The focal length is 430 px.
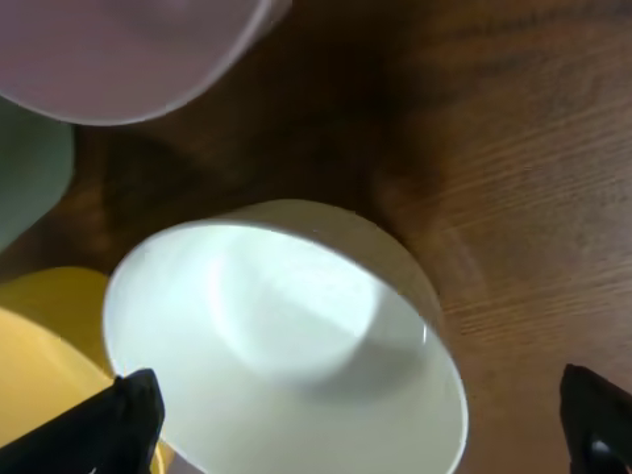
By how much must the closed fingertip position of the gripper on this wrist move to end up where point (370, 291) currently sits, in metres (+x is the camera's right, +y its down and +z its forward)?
(0.013, -0.014, 0.065)

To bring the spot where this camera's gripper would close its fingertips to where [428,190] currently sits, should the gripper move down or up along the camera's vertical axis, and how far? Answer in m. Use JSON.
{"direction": "up", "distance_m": 0.050}

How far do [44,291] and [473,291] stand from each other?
0.174 metres

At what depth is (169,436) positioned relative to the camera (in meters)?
0.165

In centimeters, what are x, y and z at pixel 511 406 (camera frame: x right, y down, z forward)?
(7.9, 6.9, 16.7)

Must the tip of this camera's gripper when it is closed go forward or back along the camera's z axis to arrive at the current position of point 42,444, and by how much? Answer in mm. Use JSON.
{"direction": "back", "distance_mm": 26}

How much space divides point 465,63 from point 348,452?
14.2cm

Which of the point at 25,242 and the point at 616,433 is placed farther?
the point at 25,242

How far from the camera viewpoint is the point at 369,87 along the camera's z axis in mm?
132

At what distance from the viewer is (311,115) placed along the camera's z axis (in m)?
0.142

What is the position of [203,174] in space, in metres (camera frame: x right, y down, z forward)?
(-0.043, -0.024, 0.167)

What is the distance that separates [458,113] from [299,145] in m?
0.054

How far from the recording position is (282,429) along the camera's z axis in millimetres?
177

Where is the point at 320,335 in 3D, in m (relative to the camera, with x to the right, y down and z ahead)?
(0.002, 0.040, 0.177)

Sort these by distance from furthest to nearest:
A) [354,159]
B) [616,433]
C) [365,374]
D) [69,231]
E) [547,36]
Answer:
[69,231] > [365,374] > [354,159] > [547,36] > [616,433]

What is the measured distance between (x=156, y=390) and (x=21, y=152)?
0.319 feet

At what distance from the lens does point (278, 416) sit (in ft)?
0.590

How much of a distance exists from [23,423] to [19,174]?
152mm

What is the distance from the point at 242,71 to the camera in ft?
0.472

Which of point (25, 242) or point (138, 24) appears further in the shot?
point (25, 242)

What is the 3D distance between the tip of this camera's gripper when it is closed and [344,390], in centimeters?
8.7

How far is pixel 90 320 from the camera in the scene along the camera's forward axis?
7.13 inches

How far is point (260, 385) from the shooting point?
187 millimetres

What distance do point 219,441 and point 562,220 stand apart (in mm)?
151

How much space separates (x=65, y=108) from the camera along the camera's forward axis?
112 mm

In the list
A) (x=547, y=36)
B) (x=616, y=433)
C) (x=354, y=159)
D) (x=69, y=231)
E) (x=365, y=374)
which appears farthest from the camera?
(x=69, y=231)
